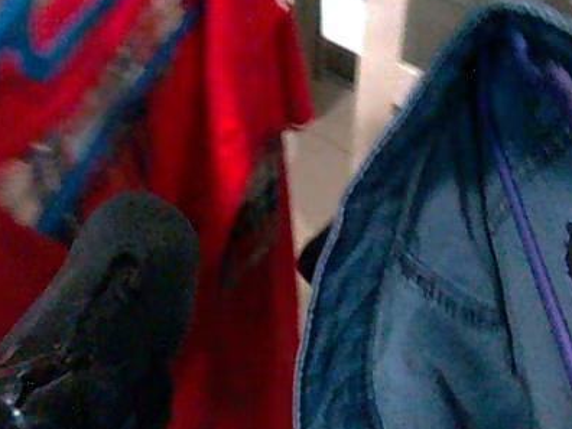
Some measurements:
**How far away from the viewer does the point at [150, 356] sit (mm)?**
82

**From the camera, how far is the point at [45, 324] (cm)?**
7.0

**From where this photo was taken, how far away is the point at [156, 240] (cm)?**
8.7

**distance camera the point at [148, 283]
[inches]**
3.2

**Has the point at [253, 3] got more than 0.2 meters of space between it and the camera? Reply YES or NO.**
YES

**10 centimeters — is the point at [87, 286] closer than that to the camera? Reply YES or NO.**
YES

